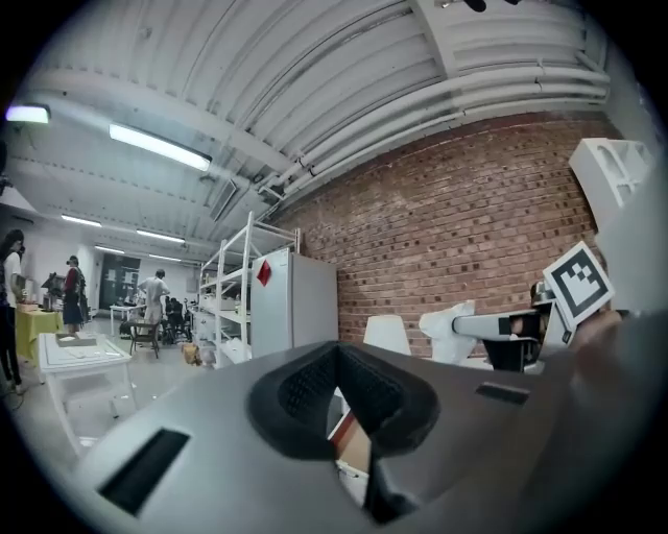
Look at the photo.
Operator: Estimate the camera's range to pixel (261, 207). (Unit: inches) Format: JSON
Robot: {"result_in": 86.0}
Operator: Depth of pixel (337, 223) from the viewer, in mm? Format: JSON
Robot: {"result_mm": 1576}
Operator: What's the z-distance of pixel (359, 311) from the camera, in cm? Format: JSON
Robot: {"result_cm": 128.5}
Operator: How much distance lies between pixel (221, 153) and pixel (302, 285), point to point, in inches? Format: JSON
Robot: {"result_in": 78.0}
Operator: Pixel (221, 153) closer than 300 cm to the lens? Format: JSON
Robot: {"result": true}
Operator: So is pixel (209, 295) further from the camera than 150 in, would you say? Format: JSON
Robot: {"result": false}
